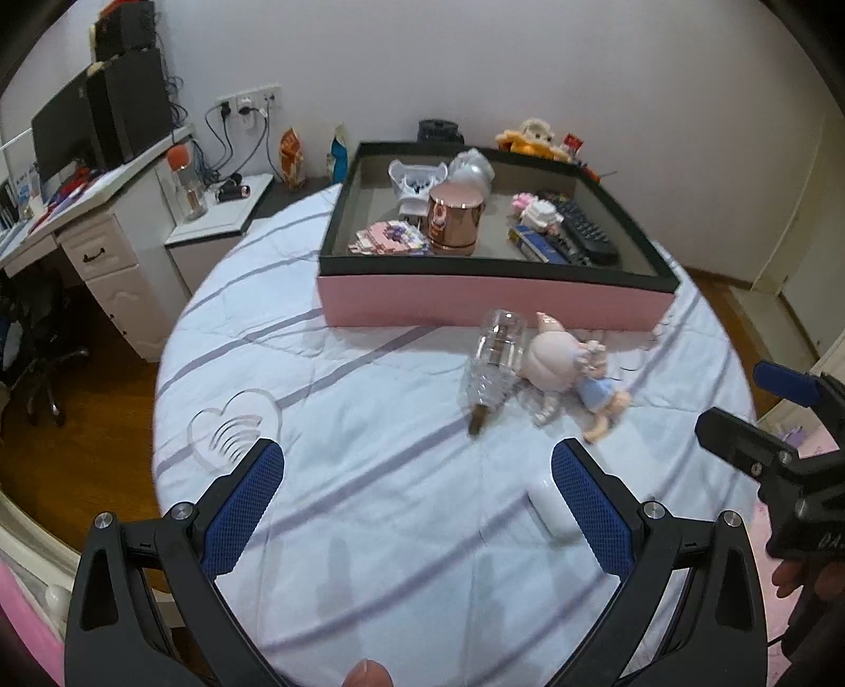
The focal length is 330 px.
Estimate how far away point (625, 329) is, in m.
0.238
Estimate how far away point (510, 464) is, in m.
0.171
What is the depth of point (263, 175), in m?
1.009
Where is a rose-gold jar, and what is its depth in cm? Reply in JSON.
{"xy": [456, 206], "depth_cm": 23.6}
